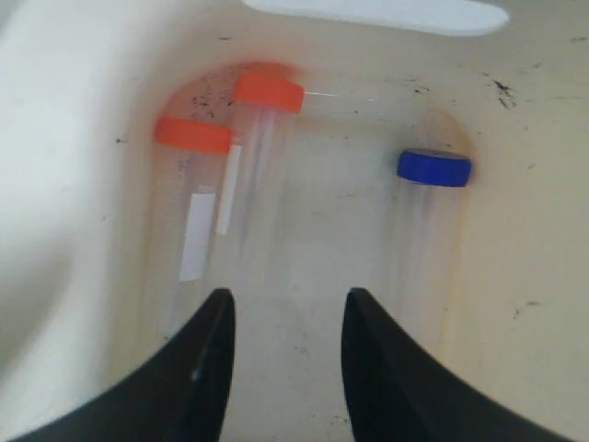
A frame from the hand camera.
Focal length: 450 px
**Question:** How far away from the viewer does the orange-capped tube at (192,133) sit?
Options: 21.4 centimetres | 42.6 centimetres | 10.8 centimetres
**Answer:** 21.4 centimetres

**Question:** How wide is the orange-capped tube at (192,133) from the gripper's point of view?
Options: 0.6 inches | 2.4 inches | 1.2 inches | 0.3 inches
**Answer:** 1.2 inches

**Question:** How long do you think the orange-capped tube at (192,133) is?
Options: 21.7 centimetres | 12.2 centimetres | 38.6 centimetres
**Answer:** 12.2 centimetres

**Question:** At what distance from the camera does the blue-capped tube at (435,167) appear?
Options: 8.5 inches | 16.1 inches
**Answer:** 8.5 inches

